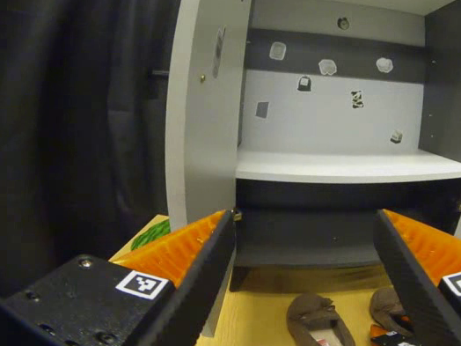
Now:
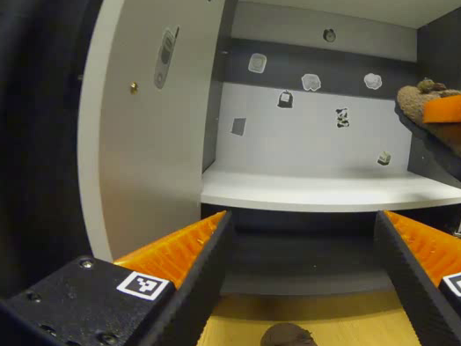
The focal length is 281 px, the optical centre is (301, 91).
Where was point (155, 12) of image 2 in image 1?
[213, 17]
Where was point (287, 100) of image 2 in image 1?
[306, 84]
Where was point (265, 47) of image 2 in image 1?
[284, 36]
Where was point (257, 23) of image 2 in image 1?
[275, 14]
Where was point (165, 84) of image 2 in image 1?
[218, 75]
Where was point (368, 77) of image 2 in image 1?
[379, 62]
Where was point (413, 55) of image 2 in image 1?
[421, 39]
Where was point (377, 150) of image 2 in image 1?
[390, 129]
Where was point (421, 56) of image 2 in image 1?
[429, 41]
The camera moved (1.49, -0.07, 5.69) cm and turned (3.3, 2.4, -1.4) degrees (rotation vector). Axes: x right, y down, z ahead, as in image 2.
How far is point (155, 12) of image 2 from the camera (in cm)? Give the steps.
In image 1: (213, 17)
Lens distortion: too large to triangulate
Depth ≈ 15.8 cm
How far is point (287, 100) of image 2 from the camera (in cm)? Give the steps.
In image 1: (306, 84)
Lens distortion: small
Without the rotation = (306, 84) rotated by (-3.3, -2.4, 1.4) degrees = (294, 100)
Parallax in x = 294 − 287 = 7 px, too small to triangulate
Depth ≈ 62.4 cm
